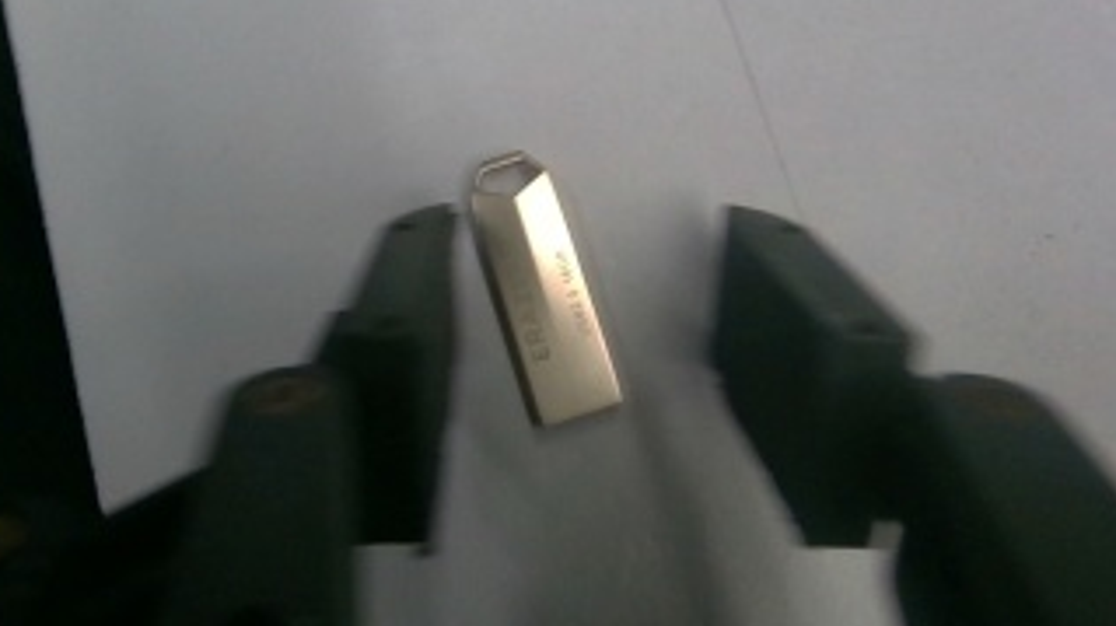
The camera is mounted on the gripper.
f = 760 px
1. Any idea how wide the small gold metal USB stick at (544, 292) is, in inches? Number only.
0.5
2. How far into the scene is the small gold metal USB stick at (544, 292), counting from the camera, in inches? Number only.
4.3
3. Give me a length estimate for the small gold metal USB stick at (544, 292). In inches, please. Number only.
1.6
